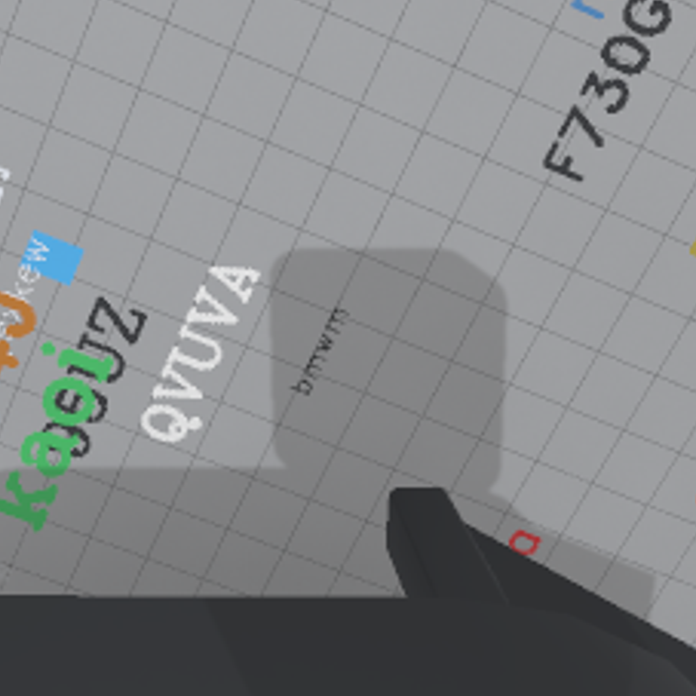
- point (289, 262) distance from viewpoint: 0.129 m
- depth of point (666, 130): 0.133 m
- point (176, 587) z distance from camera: 0.147 m
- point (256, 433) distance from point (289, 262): 0.029 m
